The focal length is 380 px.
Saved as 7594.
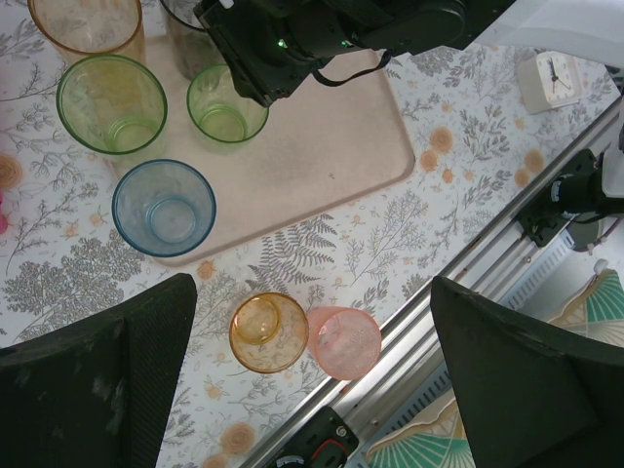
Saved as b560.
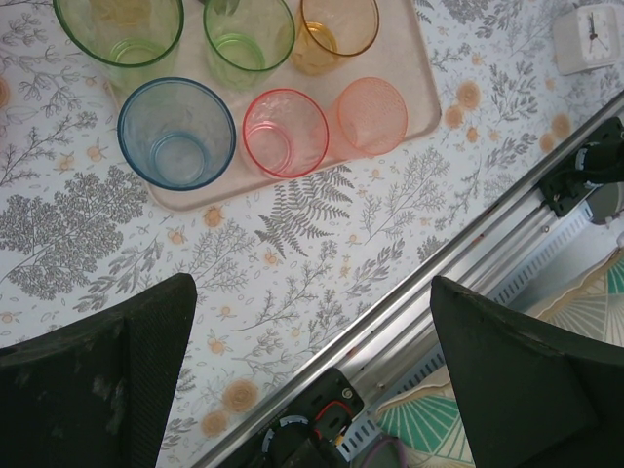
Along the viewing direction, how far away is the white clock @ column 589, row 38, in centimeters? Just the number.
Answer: 56.1
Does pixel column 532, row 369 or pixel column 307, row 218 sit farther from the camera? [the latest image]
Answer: pixel column 307, row 218
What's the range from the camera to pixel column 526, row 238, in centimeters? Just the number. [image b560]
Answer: 57.6
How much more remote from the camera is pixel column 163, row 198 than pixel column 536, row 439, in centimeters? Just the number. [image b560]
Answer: 32.8
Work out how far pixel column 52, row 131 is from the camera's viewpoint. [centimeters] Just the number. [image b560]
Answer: 37.5
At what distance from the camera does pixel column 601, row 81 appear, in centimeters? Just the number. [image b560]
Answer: 61.7
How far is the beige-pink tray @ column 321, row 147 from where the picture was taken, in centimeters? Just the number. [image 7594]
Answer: 51.4
